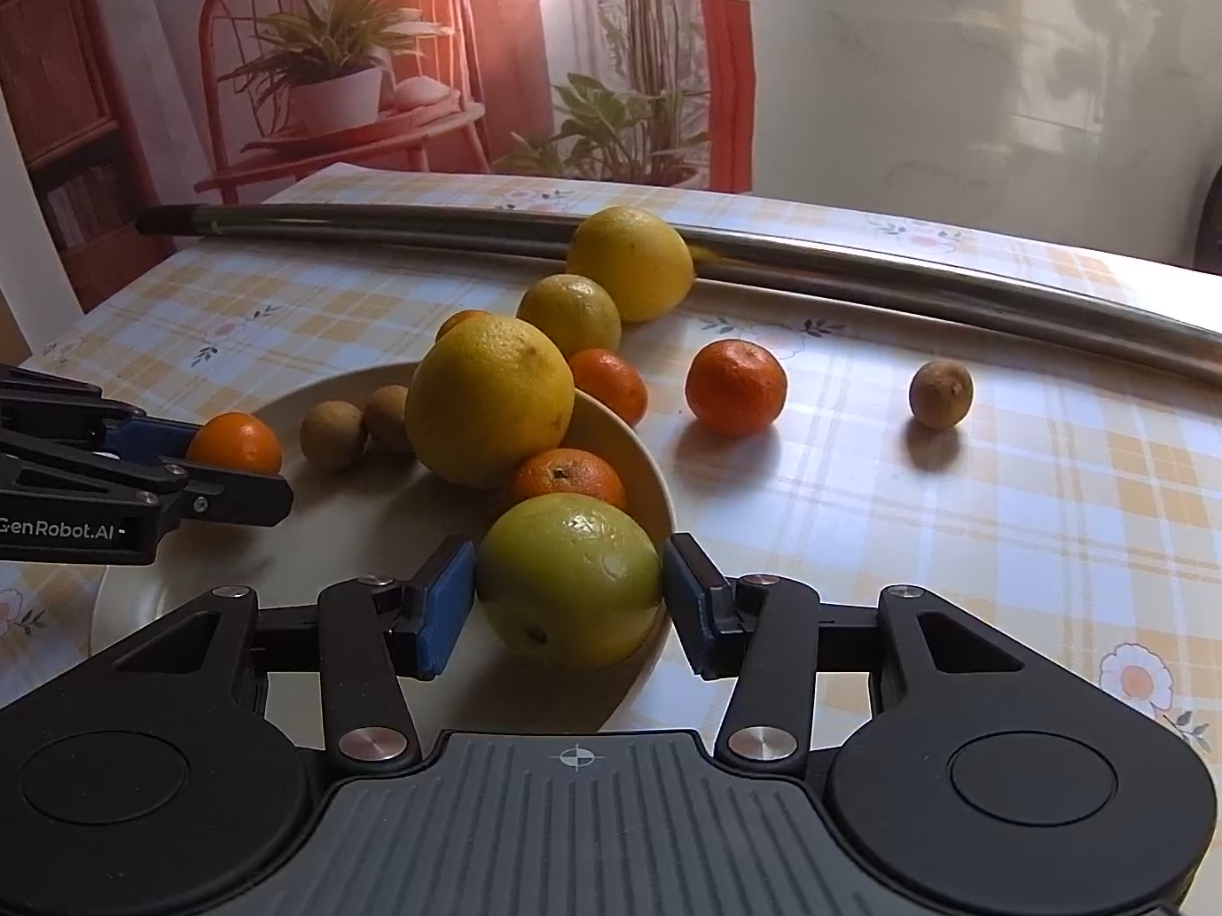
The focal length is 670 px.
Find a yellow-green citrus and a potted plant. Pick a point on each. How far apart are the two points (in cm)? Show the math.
Yellow-green citrus: at (571, 578), depth ≈ 12.7 cm
Potted plant: at (334, 77), depth ≈ 85.6 cm
Difference in the image plane ≈ 61.3 cm
Depth difference = 85.6 − 12.7 = 72.9 cm
Distance = √(difference in the image plane² + depth difference²) = √(61.3² + 72.9²) = 95.2 cm
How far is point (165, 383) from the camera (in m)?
0.338
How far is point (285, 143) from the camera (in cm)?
88.9
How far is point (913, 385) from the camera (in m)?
0.237
